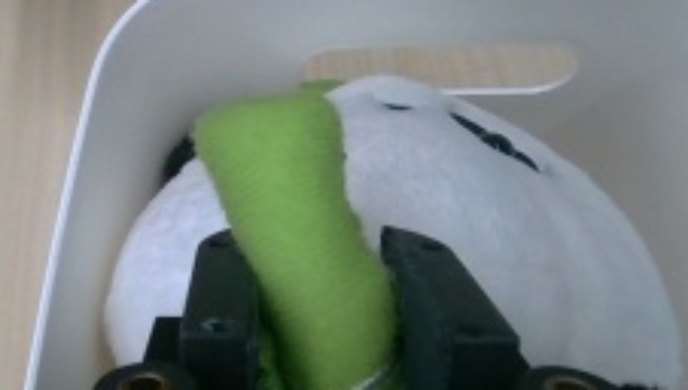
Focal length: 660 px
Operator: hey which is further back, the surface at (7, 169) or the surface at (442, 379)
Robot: the surface at (7, 169)
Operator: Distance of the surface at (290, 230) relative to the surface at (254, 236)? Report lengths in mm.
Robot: 6mm
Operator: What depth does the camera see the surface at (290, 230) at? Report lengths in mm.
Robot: 93mm
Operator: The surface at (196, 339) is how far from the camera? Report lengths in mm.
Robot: 75mm
